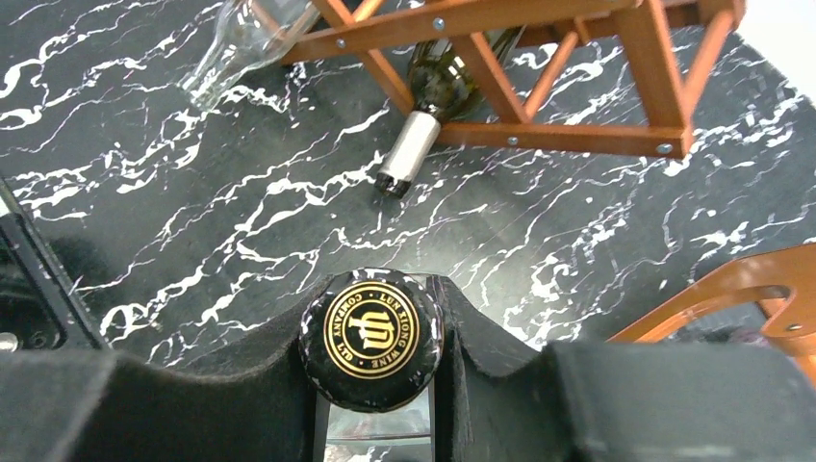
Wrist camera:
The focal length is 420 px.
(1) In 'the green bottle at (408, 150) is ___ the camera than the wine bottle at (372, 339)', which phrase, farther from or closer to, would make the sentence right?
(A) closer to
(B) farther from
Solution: (B)
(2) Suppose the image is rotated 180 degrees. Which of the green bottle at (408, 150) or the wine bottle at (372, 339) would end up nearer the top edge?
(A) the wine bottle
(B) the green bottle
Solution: (A)
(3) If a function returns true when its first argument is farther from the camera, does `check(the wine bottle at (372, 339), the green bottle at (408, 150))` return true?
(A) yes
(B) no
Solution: (B)
